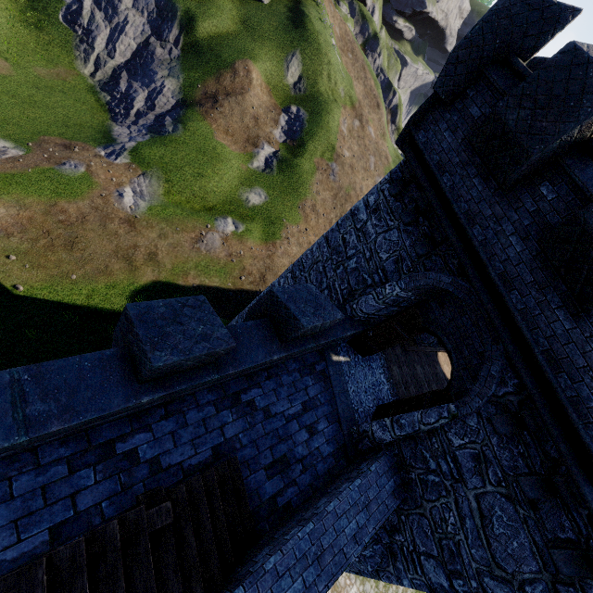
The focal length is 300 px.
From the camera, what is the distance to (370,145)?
38656mm

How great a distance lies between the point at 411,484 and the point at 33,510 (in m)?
7.00

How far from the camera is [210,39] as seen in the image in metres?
30.2

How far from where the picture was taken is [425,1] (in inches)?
2259

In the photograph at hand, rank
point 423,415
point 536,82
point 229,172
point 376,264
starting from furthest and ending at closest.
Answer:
point 229,172
point 376,264
point 423,415
point 536,82

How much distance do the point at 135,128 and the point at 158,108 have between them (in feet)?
12.4

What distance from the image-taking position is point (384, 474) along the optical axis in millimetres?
6820

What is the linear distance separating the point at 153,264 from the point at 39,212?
659cm

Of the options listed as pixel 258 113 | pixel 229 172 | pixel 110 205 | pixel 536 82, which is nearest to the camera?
pixel 536 82

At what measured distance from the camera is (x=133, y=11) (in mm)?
28516

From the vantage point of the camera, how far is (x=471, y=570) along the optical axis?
5684mm

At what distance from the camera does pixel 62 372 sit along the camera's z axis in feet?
14.0

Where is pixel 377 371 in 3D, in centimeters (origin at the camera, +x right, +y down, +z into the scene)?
(272, 250, 995)

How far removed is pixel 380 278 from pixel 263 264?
15.8 meters

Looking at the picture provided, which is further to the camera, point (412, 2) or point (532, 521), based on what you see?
point (412, 2)

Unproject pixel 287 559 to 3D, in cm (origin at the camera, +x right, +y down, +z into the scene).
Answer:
(-14, 431, 486)

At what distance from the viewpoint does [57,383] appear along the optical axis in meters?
4.18

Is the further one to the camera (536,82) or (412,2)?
(412,2)

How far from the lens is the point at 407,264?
762cm

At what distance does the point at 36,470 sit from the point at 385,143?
156 feet

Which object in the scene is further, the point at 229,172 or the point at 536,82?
the point at 229,172

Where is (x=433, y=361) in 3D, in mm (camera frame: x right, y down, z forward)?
(5664, 2707, 12289)

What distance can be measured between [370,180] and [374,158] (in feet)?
12.6
